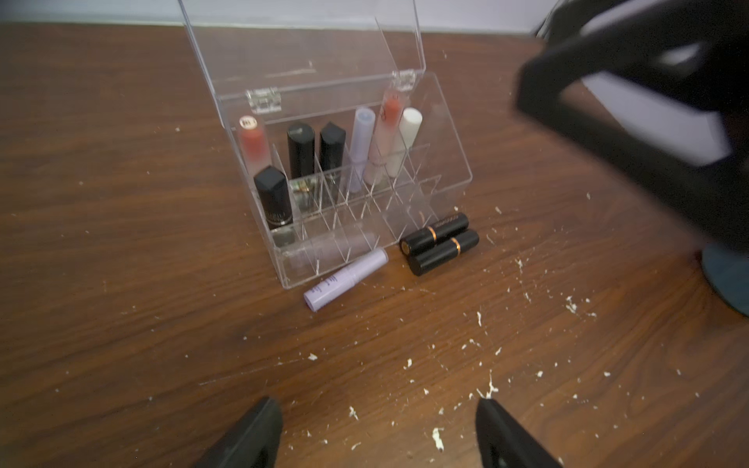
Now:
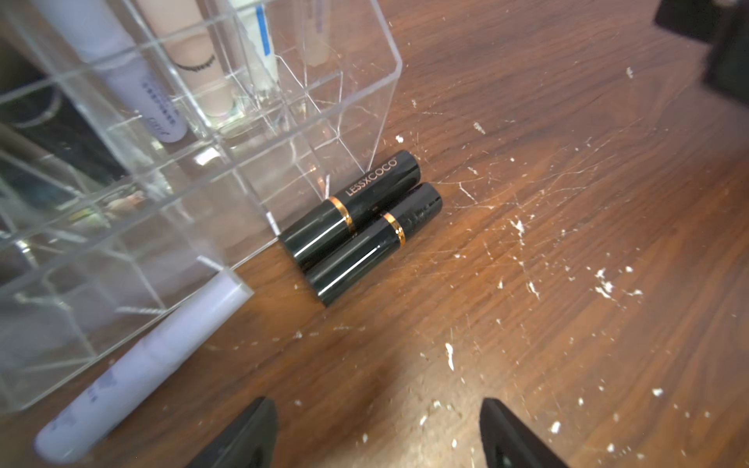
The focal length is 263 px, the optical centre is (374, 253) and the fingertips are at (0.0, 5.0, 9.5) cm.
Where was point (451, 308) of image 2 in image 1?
[480, 295]
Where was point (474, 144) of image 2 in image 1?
[495, 217]
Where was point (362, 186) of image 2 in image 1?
[441, 224]
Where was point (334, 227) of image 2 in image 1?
[428, 239]
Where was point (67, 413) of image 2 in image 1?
[317, 287]
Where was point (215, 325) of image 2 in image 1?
[371, 271]
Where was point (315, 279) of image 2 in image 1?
[418, 259]
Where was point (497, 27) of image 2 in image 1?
[509, 163]
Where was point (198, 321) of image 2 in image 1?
[368, 265]
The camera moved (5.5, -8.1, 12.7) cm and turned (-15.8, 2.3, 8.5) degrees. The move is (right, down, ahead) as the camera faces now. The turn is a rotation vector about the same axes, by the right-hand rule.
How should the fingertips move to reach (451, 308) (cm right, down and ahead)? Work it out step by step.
Same point in image 1: (480, 295)
Lens distortion: small
With the camera's turn undone = (480, 295) rotated by (15.8, -2.3, -8.5) degrees = (468, 207)
Disparity in y = 207 − 308 = -101 px
Pixels from centre = 207 − 253 = -46 px
Depth = (focal length × move down − pixels from centre × move ahead) ÷ disparity = (263 × (-8.1) − (-46) × 12.7) ÷ (-101) = (-2130.3 − (-584.2)) ÷ (-101) = -1546.1 ÷ (-101) = 15.3 cm
Right of the camera ≈ 4.4 cm
Down from the camera ≈ 3.0 cm
Offset = (right, down, depth) − fingertips = (4.4, 3.0, 15.3) − (0.0, 5.0, 9.5) = (4.4, -2.0, 5.8) cm
Is that point where the fingertips would close? no
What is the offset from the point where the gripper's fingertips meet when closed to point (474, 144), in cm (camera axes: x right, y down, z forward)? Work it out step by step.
Same point in image 1: (495, 217)
Lens distortion: small, but non-square pixels can throw off triangulation
Depth ≈ 18.0 cm
Right of the camera ≈ 6.9 cm
Down from the camera ≈ -7.1 cm
Offset = (right, down, depth) − fingertips = (6.9, -7.1, 18.0) − (0.0, 5.0, 9.5) = (6.9, -12.1, 8.5) cm
Is that point where the fingertips would close? no
